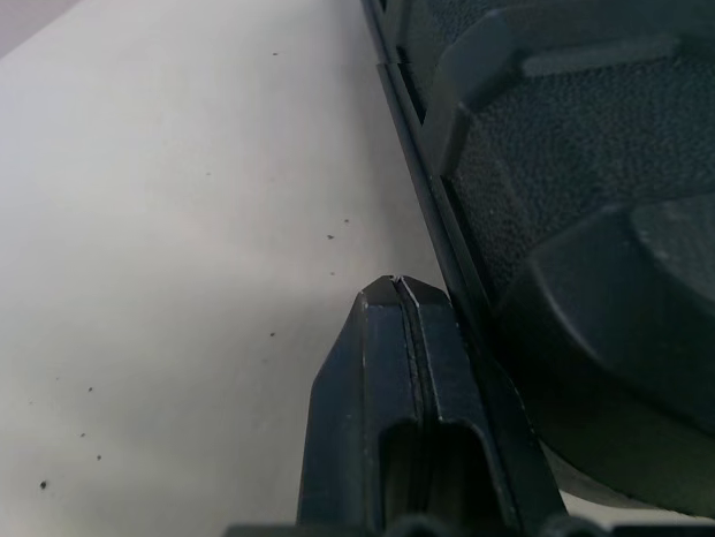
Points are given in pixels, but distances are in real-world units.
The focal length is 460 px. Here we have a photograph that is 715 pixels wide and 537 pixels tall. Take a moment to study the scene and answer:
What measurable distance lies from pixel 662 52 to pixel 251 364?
0.104 metres

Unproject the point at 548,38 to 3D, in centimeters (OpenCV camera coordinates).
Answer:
(2.9, -3.5, 6.9)

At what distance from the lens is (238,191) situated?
14.6 cm

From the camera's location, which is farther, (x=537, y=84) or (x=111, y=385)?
(x=111, y=385)

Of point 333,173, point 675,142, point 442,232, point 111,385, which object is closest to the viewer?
point 675,142

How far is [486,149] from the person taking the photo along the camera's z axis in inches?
2.76

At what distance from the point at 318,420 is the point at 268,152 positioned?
11.4cm

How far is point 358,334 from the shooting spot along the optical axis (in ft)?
0.230

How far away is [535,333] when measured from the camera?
6.3cm

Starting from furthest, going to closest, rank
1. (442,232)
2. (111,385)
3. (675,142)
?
(111,385) → (442,232) → (675,142)

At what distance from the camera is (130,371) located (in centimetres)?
11.7

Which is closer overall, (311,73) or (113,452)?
(113,452)

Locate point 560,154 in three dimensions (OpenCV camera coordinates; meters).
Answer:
(0.028, -0.016, 0.062)

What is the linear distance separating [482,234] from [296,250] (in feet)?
0.220

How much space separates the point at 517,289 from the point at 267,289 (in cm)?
7.8

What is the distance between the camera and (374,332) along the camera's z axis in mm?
68

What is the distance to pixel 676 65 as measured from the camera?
6.7 centimetres

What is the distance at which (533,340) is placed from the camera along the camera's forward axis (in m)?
0.064

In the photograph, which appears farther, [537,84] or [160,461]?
[160,461]

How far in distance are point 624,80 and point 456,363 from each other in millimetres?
48

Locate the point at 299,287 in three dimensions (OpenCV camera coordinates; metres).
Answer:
(-0.016, 0.005, 0.125)

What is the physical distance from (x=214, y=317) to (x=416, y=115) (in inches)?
2.93

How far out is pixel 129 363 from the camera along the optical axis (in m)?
0.118
